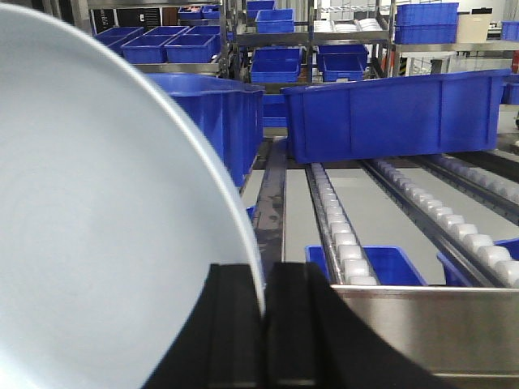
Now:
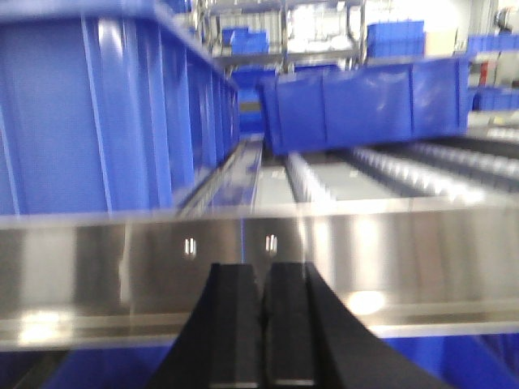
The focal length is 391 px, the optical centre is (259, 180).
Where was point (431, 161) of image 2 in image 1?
[455, 181]
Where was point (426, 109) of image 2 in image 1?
[454, 123]
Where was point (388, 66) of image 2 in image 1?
[418, 78]
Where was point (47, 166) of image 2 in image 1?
hidden
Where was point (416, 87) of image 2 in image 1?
[446, 101]
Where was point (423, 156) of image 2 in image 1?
[448, 171]
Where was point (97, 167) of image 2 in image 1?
hidden
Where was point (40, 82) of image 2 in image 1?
hidden
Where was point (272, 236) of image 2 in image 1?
hidden
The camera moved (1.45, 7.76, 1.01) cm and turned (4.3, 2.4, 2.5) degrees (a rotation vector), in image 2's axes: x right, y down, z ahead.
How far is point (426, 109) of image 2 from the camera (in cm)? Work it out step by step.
Match in image 1: (454, 123)
Lens distortion: small
Corrected for the turn = (454, 123) rotated by (-4.3, -2.4, -2.5) degrees = (430, 146)
Parallax in y = 146 - 109 = 37 px
Pixels from centre = 146 - 180 = -34 px
Depth = (focal length * move down - pixels from centre * move ahead) / parallax = (391 * 7.76 - (-34) * 1.01) / 37 = (3034.16 - (-34.34)) / 37 = 3068.5 / 37 = 82.9 cm
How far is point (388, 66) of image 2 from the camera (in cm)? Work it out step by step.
Match in image 1: (418, 78)
Lens distortion: small
Corrected for the turn = (418, 78) rotated by (-4.3, -2.4, -2.5) degrees = (393, 104)
Parallax in y = 104 - 66 = 38 px
Pixels from centre = 104 - 180 = -76 px
Depth = (focal length * move down - pixels from centre * move ahead) / parallax = (391 * 7.76 - (-76) * 1.01) / 38 = (3034.16 - (-76.76)) / 38 = 3110.92 / 38 = 81.9 cm
